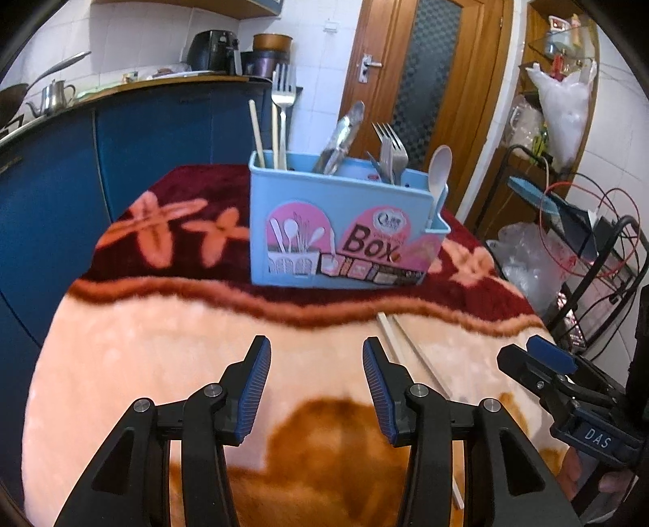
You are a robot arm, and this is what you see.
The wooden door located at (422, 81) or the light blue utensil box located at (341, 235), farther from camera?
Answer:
The wooden door.
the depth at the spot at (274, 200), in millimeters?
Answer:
About 172 millimeters.
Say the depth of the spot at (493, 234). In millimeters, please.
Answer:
About 719 millimeters.
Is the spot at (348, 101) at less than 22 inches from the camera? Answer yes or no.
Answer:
No.
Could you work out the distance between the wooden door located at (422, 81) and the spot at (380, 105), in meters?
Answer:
About 0.289 meters.
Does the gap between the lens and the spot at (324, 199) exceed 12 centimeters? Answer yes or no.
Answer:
Yes.
